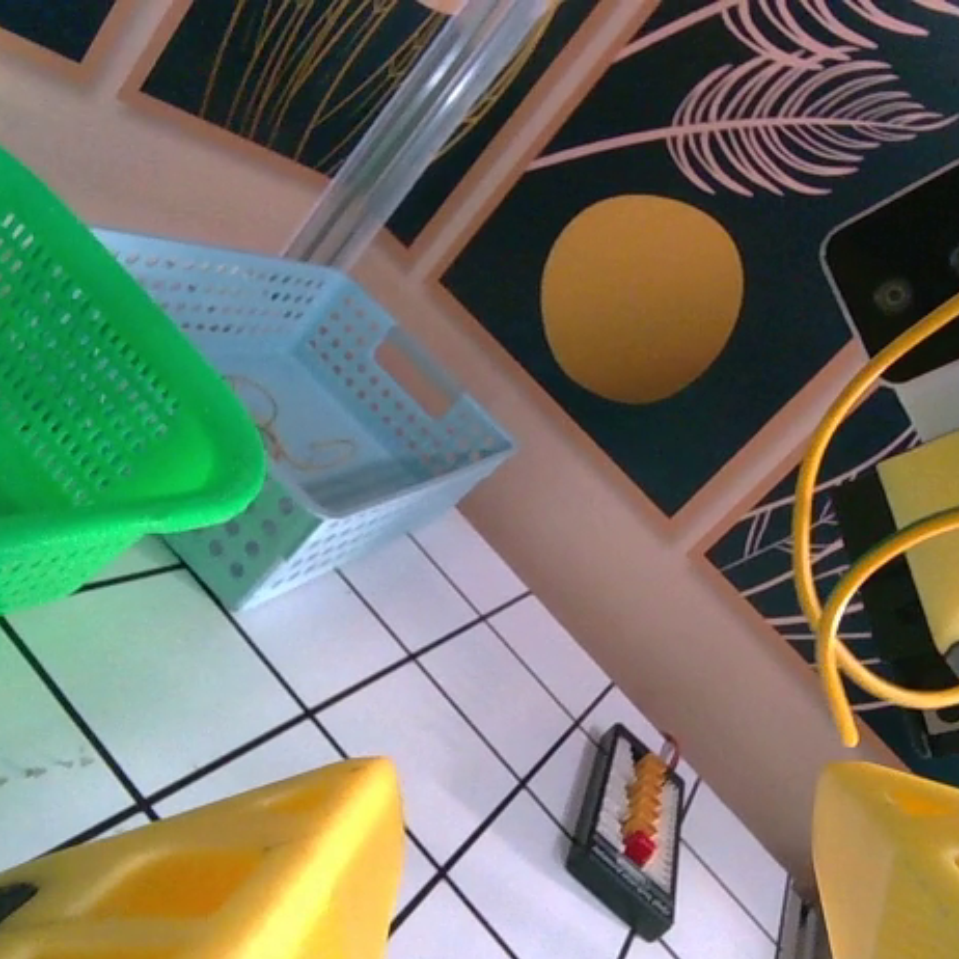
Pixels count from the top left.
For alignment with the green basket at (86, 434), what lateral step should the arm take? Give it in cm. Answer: 23.2 cm to the left.
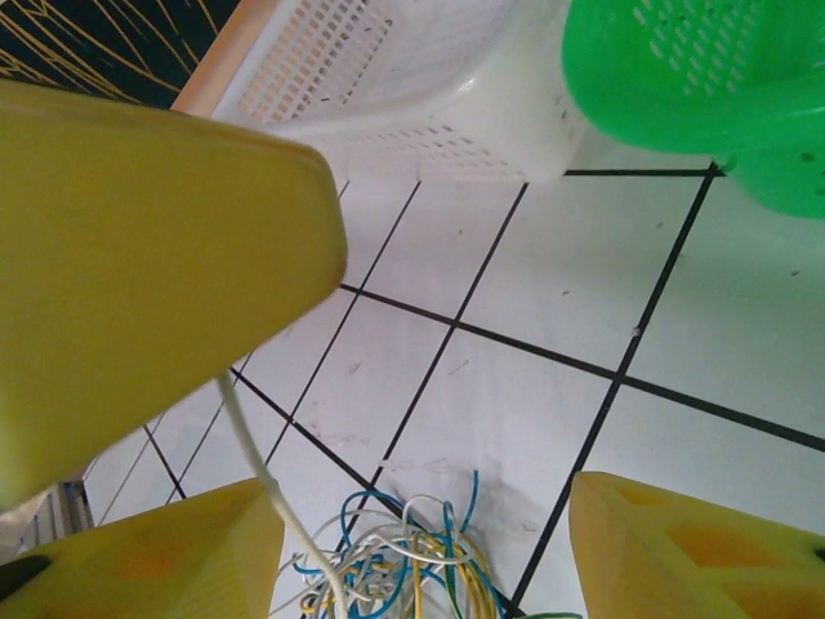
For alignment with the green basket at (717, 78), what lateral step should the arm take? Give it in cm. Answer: 12.0 cm to the right.
